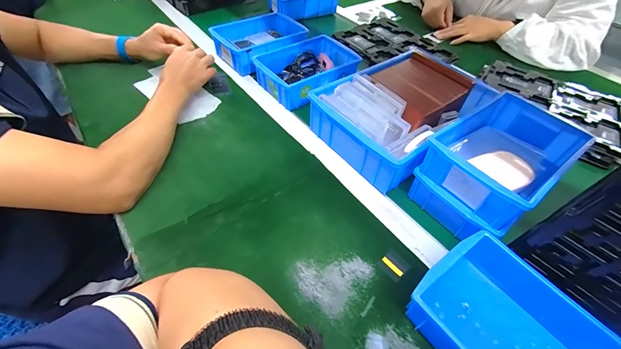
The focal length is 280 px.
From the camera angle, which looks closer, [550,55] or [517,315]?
[517,315]

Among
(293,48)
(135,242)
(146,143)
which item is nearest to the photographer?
(135,242)

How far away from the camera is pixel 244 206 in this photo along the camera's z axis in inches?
16.44

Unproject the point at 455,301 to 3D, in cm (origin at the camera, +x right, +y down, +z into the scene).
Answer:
(17.3, 15.2, 33.9)

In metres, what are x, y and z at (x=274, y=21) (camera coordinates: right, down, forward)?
(-0.093, -0.391, 0.727)

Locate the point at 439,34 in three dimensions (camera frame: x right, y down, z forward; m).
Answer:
(0.367, -0.399, 0.808)

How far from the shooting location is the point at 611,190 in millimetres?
213

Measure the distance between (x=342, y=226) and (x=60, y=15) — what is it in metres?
1.063

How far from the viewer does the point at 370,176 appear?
45.1 cm

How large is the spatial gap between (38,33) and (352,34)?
0.720 metres

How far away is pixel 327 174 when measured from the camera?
1.526ft

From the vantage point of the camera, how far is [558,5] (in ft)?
2.436

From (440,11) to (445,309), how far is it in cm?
80.2

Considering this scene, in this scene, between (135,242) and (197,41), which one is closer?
(135,242)

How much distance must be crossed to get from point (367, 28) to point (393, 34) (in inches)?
2.98

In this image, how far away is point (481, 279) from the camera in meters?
0.355

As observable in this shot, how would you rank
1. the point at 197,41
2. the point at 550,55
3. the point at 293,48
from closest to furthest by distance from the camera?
the point at 293,48, the point at 550,55, the point at 197,41

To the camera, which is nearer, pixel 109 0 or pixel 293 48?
pixel 293 48

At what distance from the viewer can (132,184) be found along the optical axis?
0.391 m

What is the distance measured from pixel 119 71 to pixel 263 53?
0.314 metres

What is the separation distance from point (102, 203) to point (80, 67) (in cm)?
44.0

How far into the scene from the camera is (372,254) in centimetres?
38.0

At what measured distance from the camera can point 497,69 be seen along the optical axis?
2.219ft
